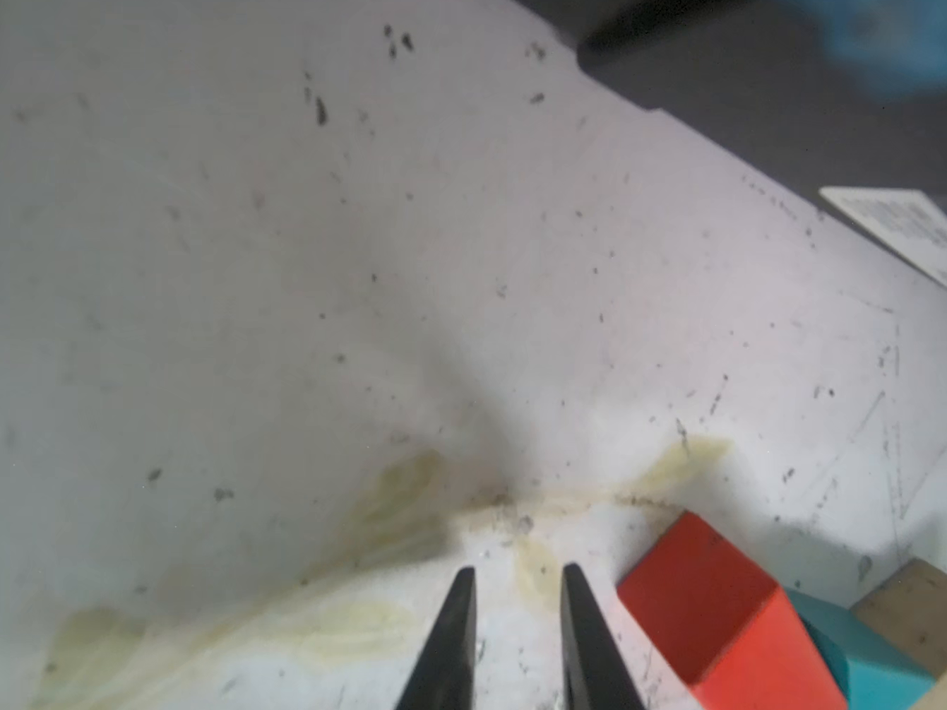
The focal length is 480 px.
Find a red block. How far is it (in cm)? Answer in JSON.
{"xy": [715, 613], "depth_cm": 10.9}
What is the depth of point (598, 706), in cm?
6.3
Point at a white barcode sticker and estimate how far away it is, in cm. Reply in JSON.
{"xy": [904, 219], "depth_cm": 9.7}
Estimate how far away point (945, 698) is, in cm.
15.3
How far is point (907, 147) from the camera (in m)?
0.070
